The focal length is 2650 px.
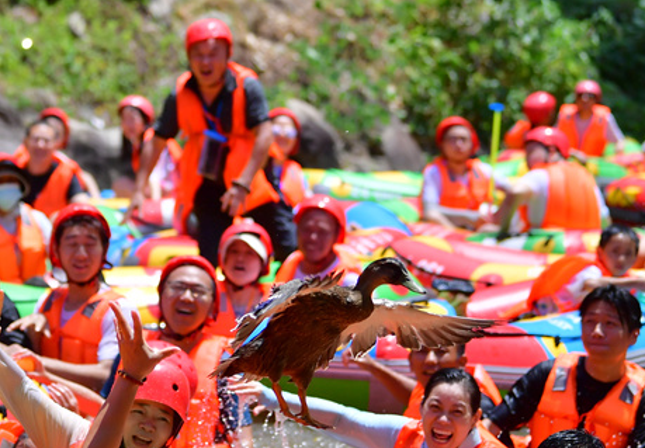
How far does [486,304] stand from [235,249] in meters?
2.59

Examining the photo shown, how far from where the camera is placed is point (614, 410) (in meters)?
10.2

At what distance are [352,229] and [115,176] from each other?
8.77m

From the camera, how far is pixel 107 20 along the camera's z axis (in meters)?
32.0

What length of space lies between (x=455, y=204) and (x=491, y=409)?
9.21 meters

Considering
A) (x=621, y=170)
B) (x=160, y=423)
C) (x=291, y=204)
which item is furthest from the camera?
(x=621, y=170)

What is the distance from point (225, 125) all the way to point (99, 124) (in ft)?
47.9

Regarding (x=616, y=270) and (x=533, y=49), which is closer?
(x=616, y=270)

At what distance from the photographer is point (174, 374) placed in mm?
8164

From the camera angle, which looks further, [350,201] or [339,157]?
[339,157]

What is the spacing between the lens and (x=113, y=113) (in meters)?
30.4

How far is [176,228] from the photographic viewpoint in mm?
17303

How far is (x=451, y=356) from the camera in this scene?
10.2m

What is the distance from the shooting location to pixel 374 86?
3298 centimetres

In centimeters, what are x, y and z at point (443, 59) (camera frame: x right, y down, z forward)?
(150, -205, 3299)

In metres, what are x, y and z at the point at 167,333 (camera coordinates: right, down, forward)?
(-0.64, 0.45, 10.98)

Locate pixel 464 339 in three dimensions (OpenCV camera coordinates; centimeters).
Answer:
(39, 32, 724)

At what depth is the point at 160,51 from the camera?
3215 cm

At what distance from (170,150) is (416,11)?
45.6ft

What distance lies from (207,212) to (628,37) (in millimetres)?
20892

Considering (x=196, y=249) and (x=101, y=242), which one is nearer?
(x=101, y=242)

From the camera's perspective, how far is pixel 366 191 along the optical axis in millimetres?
23498

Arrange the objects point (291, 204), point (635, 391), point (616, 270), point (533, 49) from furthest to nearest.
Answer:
point (533, 49) → point (291, 204) → point (616, 270) → point (635, 391)
